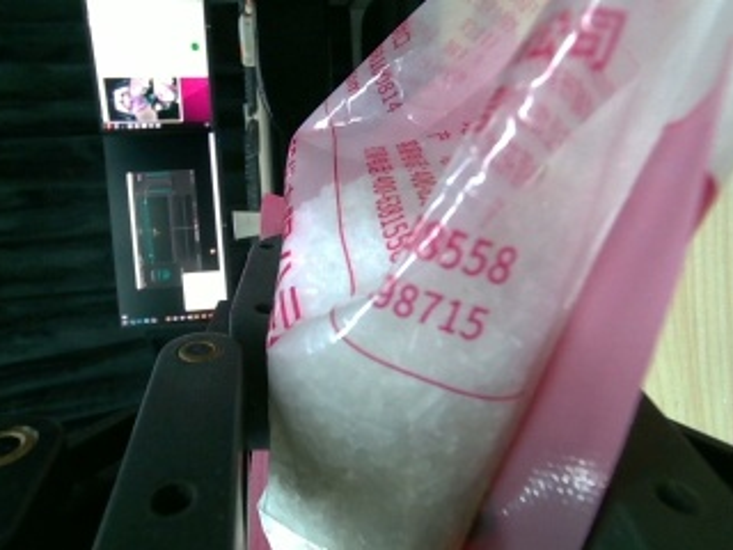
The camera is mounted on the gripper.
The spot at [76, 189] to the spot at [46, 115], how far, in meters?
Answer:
0.334 m
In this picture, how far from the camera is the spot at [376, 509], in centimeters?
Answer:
7.4 cm
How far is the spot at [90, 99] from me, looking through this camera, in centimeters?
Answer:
199.5 cm
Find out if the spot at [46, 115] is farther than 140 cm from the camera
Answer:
yes
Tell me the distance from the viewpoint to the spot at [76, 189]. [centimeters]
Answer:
210.2 cm
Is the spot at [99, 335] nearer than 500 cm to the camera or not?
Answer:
yes
